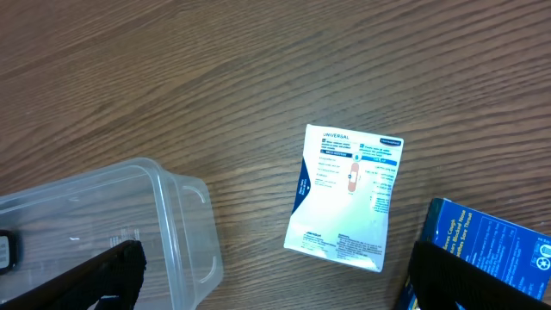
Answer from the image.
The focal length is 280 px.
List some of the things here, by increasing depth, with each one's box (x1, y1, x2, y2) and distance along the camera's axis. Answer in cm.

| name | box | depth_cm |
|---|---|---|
| blue medicine box | [395, 198, 551, 310] | 20.3 |
| white bandage packet | [284, 125, 404, 272] | 22.7 |
| clear plastic container | [0, 158, 223, 310] | 33.1 |

